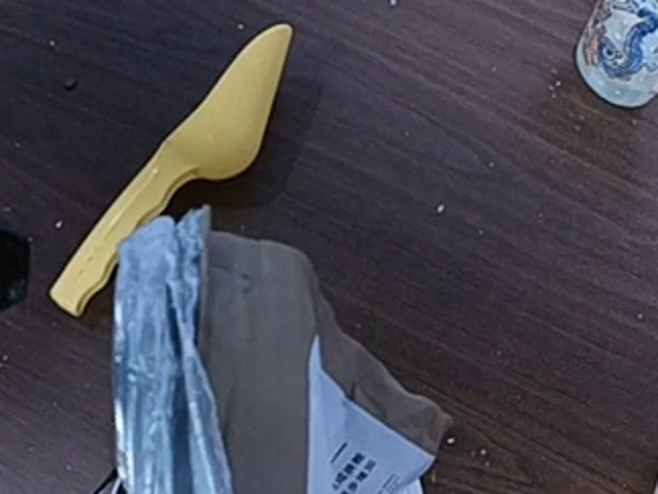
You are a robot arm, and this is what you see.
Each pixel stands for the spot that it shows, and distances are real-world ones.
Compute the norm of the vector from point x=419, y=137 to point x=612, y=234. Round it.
About 16 centimeters
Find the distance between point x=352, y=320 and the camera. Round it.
About 42 centimeters
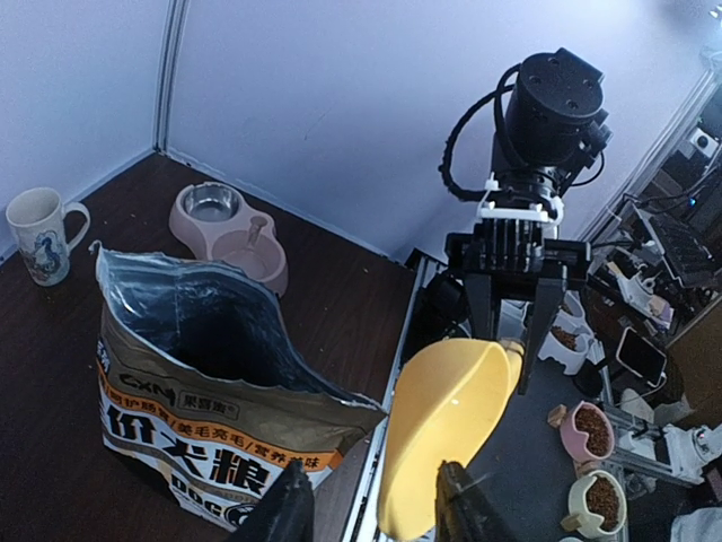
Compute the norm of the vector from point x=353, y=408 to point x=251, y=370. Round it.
About 13 centimeters
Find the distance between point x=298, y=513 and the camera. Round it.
About 7 centimeters
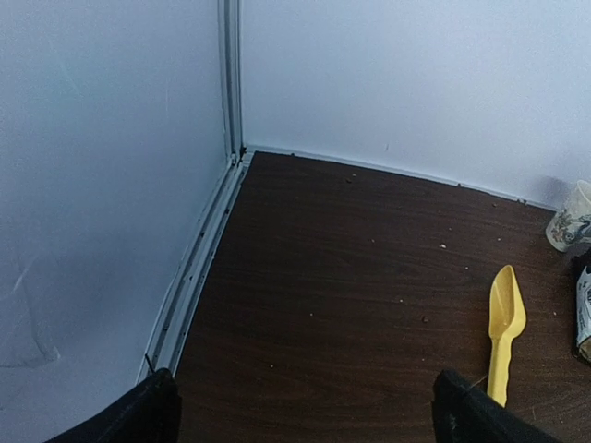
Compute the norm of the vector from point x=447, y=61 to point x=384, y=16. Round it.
About 14 centimeters
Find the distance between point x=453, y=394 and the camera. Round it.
About 8 centimeters
